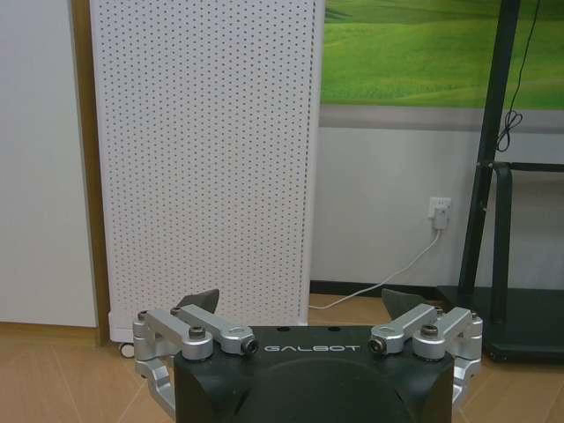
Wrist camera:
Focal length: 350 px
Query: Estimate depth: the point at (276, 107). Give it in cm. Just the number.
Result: 81.9
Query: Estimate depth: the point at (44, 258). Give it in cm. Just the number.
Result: 96.4
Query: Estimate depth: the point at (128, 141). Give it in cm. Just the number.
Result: 85.9
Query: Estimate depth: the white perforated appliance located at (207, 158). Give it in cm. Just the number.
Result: 85.4
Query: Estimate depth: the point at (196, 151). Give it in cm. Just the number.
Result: 85.2
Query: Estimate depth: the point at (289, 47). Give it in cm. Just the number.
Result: 79.1
